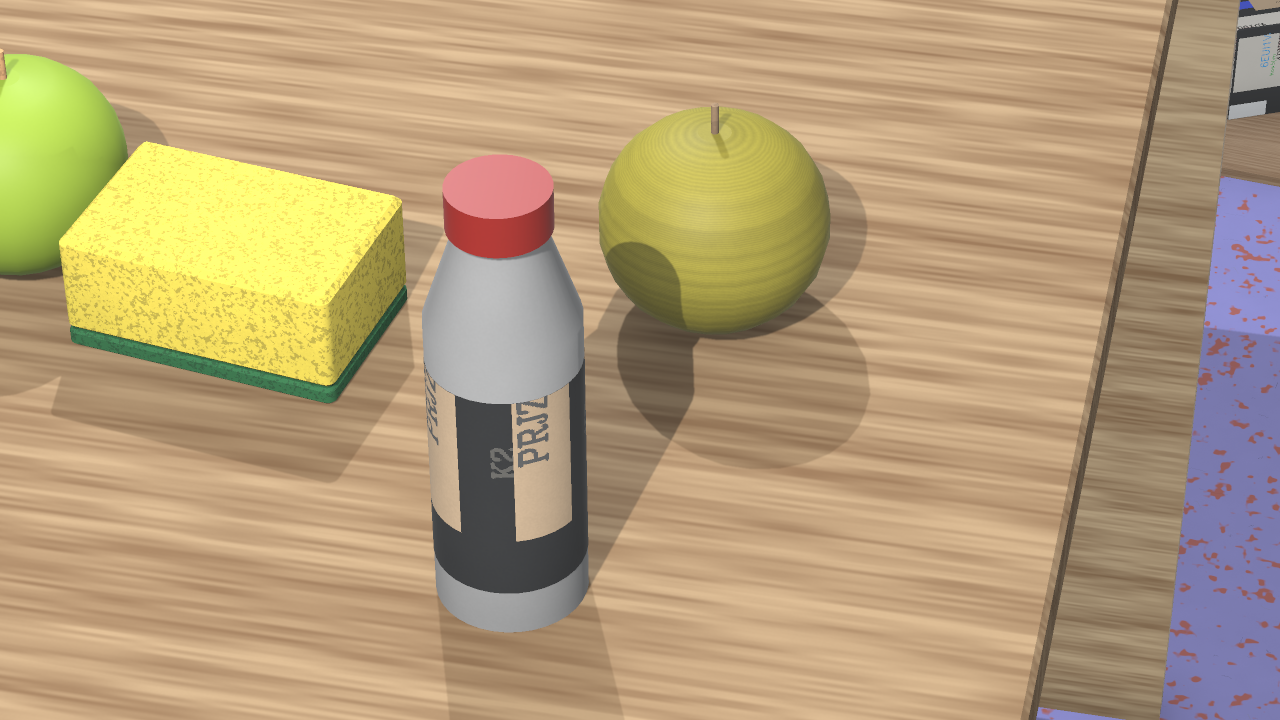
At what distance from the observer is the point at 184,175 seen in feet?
3.841

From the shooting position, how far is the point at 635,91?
128.0 cm

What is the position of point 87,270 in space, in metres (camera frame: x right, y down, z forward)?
(-0.172, -0.028, 1.147)

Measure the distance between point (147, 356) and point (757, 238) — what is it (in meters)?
0.197

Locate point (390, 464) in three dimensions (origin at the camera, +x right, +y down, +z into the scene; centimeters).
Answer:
(-7.6, 3.2, 112.1)

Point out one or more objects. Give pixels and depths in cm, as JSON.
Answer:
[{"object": "sponge", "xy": [235, 271], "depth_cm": 113.1}]

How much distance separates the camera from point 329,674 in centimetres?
104.8

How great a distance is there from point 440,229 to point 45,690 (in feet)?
0.798

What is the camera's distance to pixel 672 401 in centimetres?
114.5

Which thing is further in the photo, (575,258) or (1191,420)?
(1191,420)

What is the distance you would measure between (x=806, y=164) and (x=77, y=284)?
0.757ft

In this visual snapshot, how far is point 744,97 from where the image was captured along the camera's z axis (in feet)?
4.188

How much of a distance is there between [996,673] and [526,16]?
0.372 metres

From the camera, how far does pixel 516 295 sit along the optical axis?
0.995 m

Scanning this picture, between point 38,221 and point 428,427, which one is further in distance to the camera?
point 38,221

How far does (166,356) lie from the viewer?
1157 millimetres

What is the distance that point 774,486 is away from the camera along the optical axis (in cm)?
111.2

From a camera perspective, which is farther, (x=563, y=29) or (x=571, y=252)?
(x=563, y=29)
